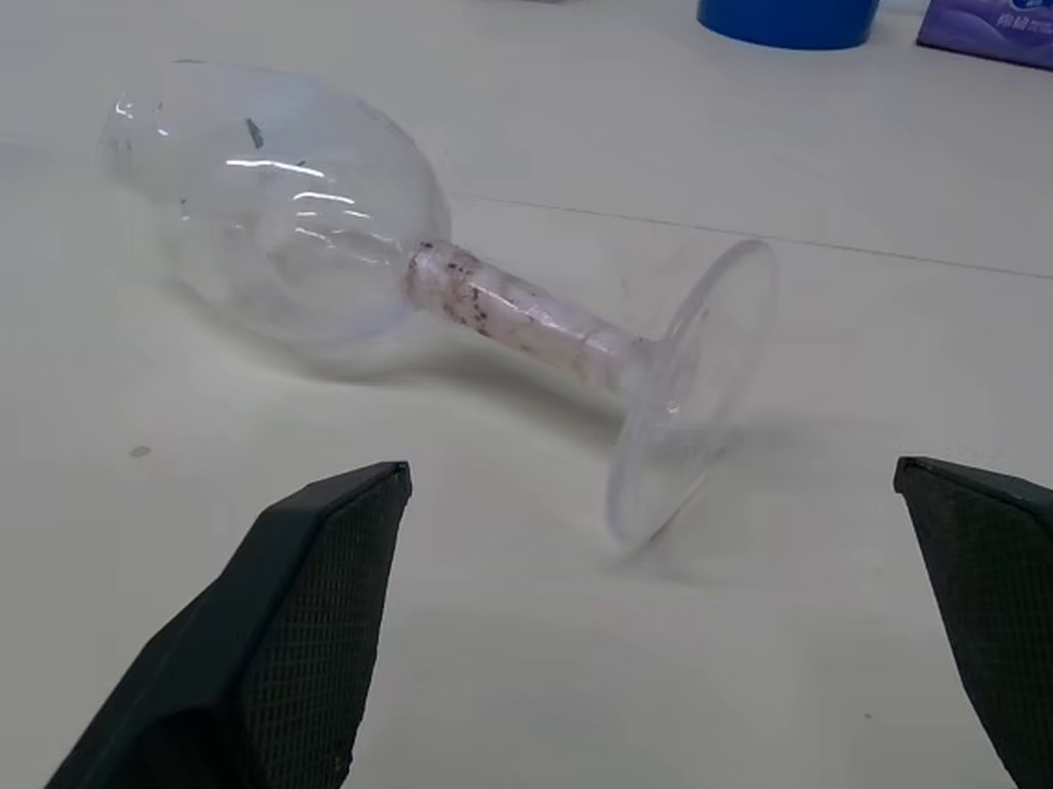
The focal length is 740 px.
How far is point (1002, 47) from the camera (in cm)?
55.5
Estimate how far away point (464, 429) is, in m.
0.194
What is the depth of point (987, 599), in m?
0.082
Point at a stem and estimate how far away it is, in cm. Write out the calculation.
Position in the image: (449, 281)
Opposite edges: (511, 349), (539, 288)
Size in the image = √((539 - 511)² + (349 - 288)²) = 67 px
Real size ≈ 1.6 cm
Depth = focal length · real size / size in the image = 740 · 1.6 / 67 = 17.7 cm
